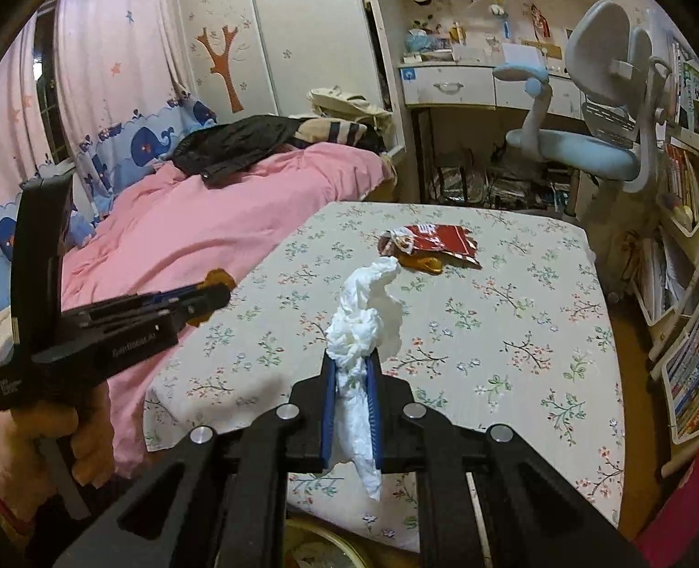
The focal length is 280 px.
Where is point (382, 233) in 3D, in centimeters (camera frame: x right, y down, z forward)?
(4.5, -6.8, 37.3)

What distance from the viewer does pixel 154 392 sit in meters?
0.26

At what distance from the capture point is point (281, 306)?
349 mm

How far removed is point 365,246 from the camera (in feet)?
1.41

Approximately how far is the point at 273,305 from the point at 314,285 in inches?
2.37

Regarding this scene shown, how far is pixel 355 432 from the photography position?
0.296 feet

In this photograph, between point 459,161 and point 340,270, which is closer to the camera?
point 340,270

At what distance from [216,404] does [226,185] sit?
0.64 meters

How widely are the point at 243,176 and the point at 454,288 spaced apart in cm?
65.7

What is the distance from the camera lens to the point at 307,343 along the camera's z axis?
29.2cm

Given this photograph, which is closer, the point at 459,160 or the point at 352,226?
the point at 352,226

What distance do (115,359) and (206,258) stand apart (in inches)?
13.90

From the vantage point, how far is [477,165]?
139.6 centimetres

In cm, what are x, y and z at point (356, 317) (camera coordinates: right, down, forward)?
(0.3, 1.4, 11.8)

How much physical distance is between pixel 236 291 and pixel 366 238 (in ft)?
0.71

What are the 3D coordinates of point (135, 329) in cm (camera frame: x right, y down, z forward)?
(-10.1, 2.1, 10.2)

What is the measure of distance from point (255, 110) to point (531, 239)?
1.53 m

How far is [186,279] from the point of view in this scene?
0.37m

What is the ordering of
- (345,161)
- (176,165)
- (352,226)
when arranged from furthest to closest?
(176,165)
(345,161)
(352,226)

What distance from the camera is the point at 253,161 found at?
29.01 inches

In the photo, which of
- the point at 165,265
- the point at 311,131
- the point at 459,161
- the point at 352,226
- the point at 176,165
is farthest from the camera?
the point at 459,161

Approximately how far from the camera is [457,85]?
3.002ft

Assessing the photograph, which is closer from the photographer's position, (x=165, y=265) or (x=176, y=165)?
(x=165, y=265)
